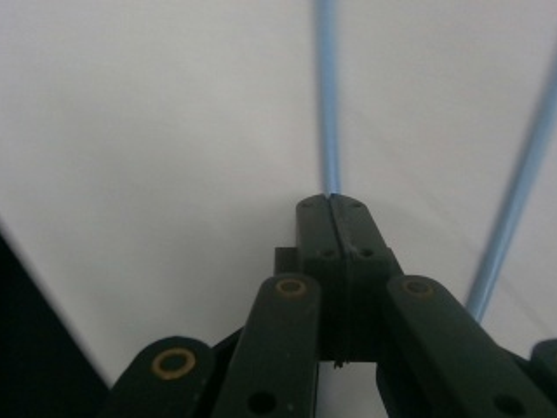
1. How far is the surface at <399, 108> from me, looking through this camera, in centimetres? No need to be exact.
11 centimetres
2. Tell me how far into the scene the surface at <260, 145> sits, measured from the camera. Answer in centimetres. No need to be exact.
12 centimetres
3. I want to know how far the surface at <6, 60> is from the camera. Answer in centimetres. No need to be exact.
13 centimetres
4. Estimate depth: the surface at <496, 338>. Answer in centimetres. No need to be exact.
10 centimetres
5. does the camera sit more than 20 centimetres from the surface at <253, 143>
no
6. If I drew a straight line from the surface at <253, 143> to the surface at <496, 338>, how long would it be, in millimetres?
89 millimetres
